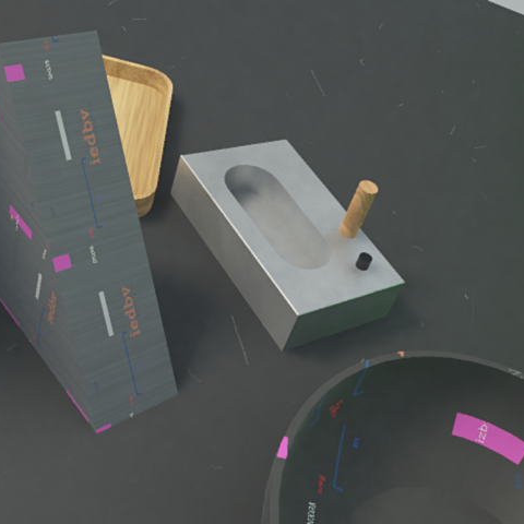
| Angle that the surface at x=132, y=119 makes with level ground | 0 deg |
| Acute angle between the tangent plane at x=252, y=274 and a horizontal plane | 90 deg |
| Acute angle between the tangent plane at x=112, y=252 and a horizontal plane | 51 deg |
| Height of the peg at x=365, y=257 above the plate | 0.7 cm |
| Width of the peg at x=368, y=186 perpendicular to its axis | 1.1 cm |
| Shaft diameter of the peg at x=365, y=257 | 0.8 cm |
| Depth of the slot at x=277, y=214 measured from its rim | 2.1 cm |
